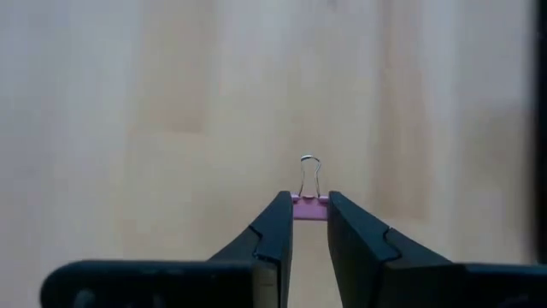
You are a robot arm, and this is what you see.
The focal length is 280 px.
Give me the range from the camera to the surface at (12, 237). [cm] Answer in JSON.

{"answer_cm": 15.0}

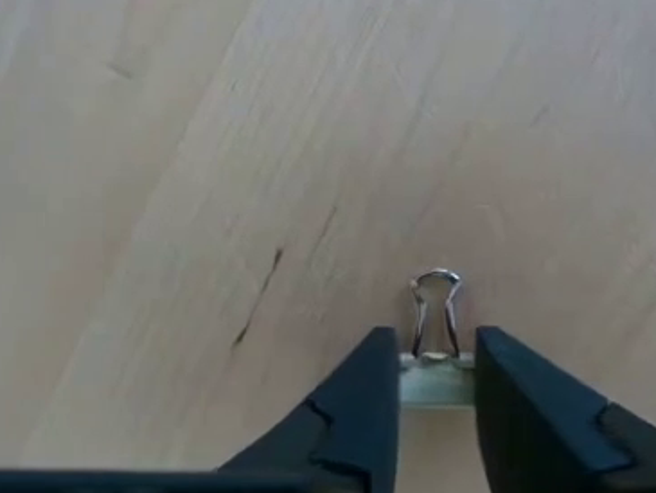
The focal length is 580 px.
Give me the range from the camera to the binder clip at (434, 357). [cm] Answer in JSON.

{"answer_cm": 10.4}

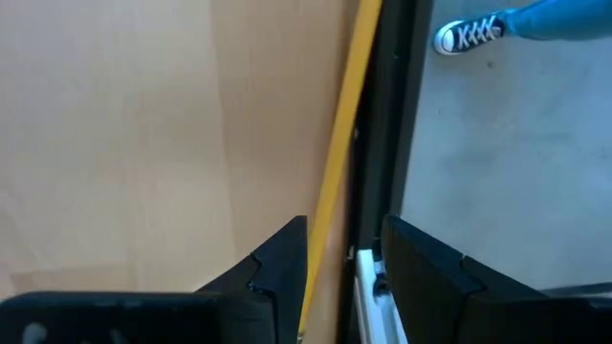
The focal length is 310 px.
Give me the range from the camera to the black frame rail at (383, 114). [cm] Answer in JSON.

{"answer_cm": 11.7}

